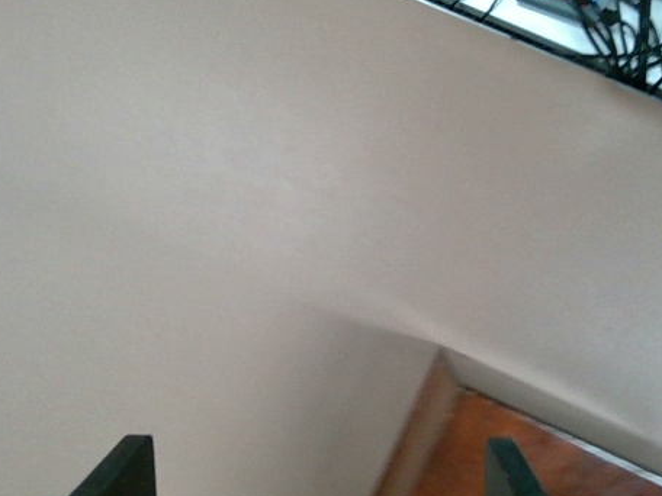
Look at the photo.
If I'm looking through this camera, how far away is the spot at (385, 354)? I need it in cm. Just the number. 64.0
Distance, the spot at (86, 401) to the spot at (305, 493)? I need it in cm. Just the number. 28.5
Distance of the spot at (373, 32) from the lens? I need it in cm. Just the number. 65.6
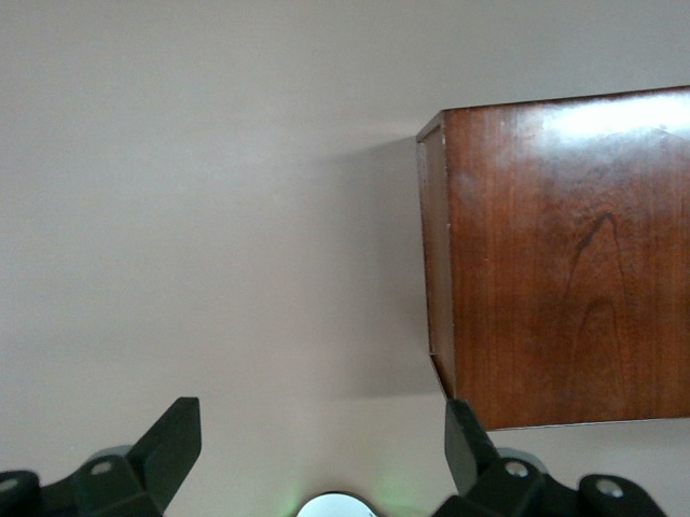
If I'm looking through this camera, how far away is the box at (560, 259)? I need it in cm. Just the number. 42.2
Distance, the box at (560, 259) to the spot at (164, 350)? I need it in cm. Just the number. 60.2
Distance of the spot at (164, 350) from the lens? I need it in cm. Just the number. 68.8
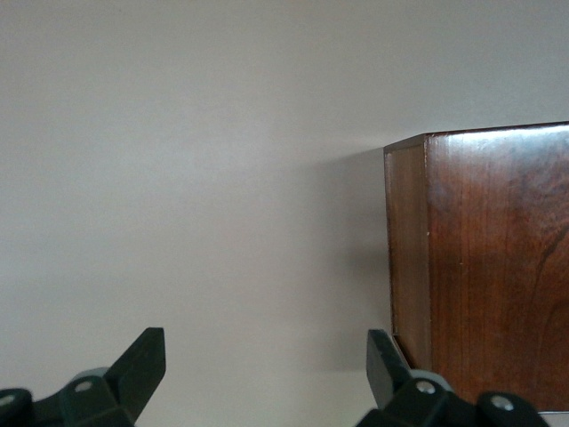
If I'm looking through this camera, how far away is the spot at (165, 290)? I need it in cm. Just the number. 65.0
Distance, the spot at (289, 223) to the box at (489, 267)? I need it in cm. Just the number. 32.4
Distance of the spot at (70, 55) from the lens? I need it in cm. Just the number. 60.6
